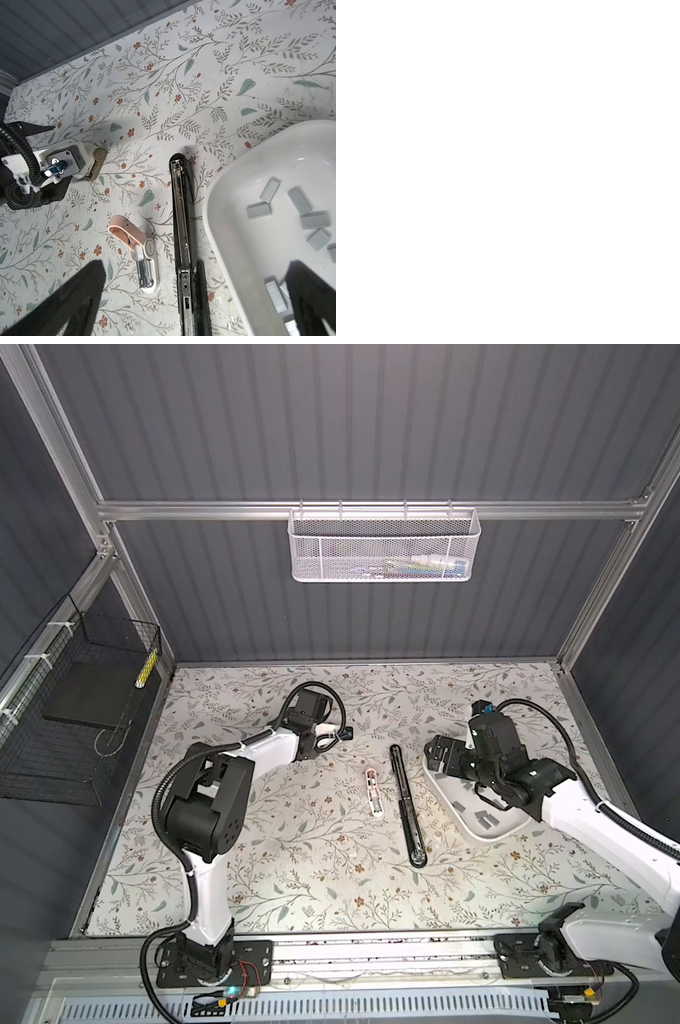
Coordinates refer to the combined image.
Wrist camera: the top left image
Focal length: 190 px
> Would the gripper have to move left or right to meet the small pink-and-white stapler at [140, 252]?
left
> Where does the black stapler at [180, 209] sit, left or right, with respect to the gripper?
left
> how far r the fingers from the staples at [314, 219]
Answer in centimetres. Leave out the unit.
17.3
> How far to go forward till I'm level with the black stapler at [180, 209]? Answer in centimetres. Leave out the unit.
13.7
